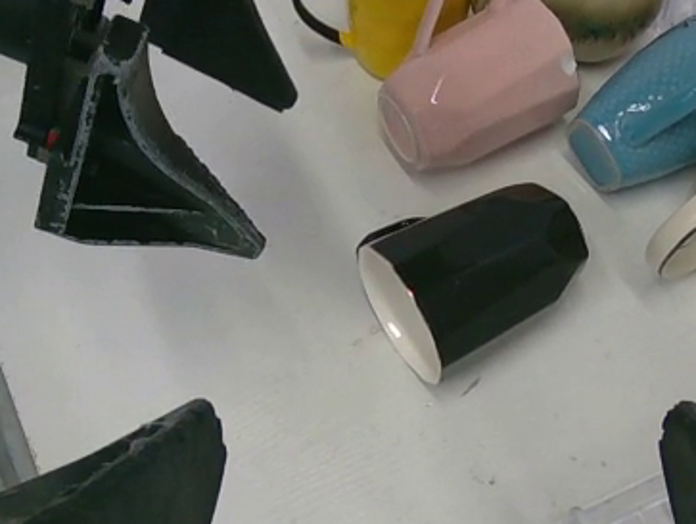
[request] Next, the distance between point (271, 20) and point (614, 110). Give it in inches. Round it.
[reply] Around 11 inches.
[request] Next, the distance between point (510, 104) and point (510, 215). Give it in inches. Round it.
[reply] Around 4 inches.
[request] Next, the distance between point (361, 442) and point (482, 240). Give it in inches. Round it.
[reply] Around 5 inches.
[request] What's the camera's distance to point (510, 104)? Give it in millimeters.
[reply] Around 456 millimeters.
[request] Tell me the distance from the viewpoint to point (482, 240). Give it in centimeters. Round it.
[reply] Around 38 centimeters.
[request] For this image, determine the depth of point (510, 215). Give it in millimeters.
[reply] Around 395 millimeters.
